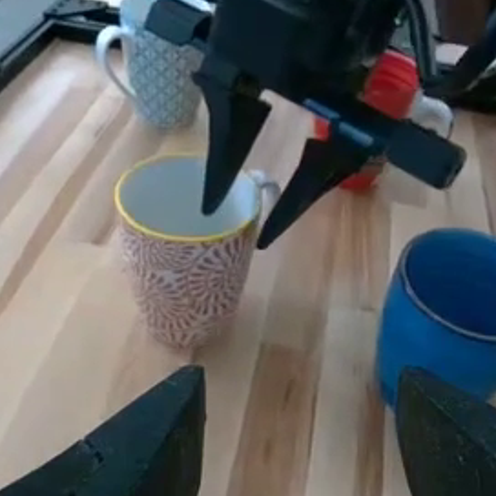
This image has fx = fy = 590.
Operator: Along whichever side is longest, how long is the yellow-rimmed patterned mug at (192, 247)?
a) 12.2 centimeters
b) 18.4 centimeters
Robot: a
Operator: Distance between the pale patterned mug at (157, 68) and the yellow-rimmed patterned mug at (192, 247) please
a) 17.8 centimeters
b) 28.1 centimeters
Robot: b
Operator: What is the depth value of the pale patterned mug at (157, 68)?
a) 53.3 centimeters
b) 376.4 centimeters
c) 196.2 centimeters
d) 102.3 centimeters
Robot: a
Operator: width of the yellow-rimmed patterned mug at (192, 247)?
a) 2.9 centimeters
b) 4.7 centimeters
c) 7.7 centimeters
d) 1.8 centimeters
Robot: c
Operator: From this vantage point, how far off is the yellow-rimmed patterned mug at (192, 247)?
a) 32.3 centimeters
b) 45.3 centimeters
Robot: a
